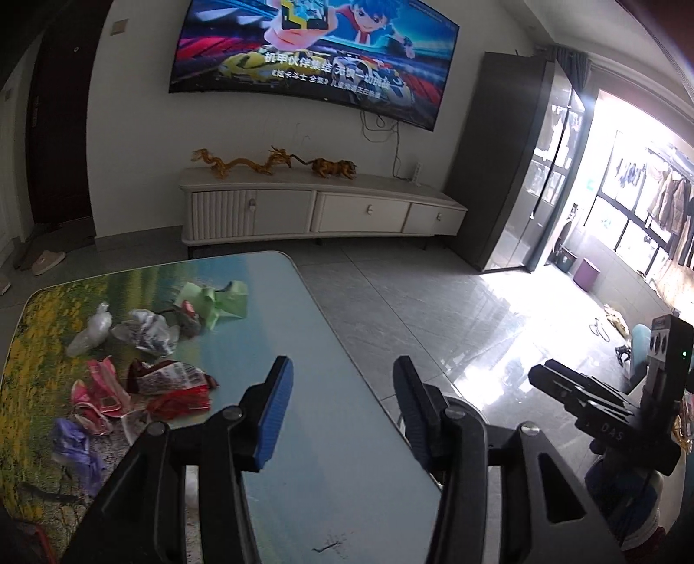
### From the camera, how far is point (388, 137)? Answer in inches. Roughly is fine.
58 inches.

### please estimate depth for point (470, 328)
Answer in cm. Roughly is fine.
125 centimetres.

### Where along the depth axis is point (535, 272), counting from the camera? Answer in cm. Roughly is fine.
225 centimetres.

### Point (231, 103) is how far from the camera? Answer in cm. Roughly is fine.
95 centimetres.

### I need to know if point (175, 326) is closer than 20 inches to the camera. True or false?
True.

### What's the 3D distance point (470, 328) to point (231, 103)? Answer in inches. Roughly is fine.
64 inches.

